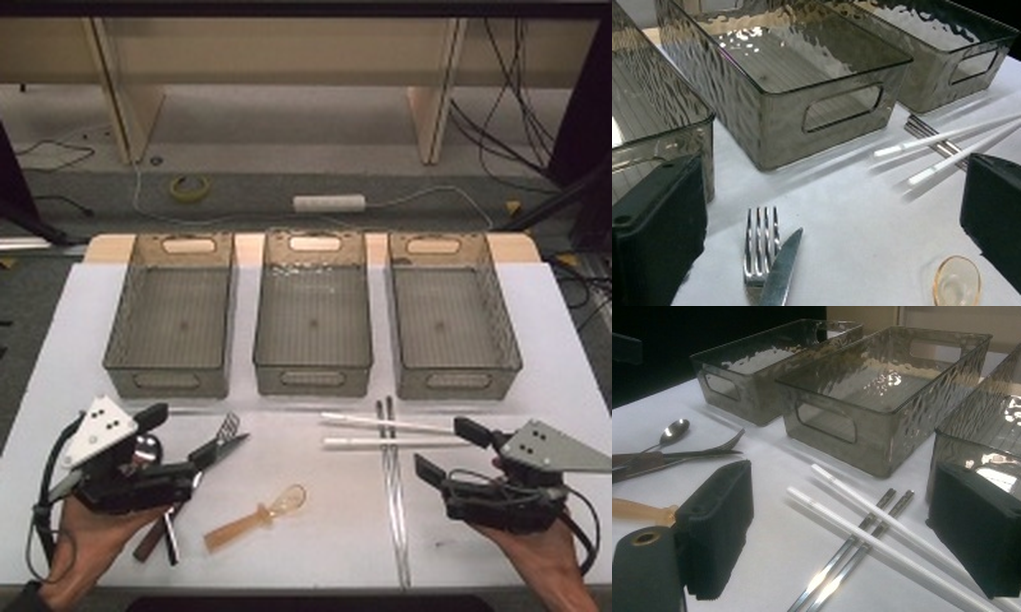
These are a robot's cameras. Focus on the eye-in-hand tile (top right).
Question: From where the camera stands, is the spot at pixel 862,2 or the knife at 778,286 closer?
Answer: the knife at 778,286

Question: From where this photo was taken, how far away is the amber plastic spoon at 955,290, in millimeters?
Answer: 226mm

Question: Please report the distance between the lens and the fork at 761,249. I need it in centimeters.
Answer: 22.3cm

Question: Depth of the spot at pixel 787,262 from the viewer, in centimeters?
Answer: 21.8cm

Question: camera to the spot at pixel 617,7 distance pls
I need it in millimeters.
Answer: 301mm

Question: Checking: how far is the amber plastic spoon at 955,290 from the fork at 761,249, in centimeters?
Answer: 12.9cm

